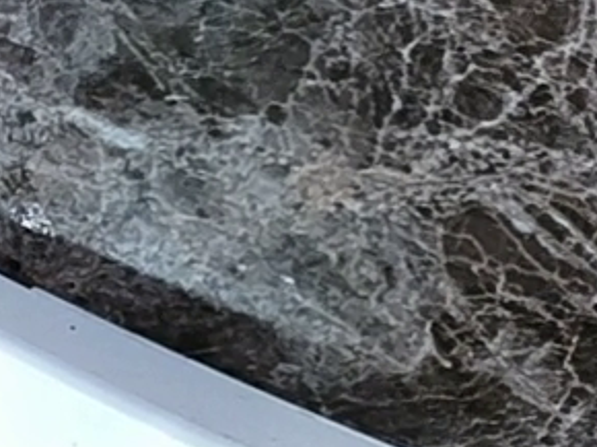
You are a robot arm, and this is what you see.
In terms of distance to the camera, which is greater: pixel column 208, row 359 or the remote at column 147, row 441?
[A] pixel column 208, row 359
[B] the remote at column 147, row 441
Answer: A
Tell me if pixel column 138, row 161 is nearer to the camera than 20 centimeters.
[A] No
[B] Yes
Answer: B
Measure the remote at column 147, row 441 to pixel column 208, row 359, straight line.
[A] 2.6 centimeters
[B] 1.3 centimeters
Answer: A
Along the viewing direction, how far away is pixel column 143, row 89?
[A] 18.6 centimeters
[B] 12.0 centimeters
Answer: B
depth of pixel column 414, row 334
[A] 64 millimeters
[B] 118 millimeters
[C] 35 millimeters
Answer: B
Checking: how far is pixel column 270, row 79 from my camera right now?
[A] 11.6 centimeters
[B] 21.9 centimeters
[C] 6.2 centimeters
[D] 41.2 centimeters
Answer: A
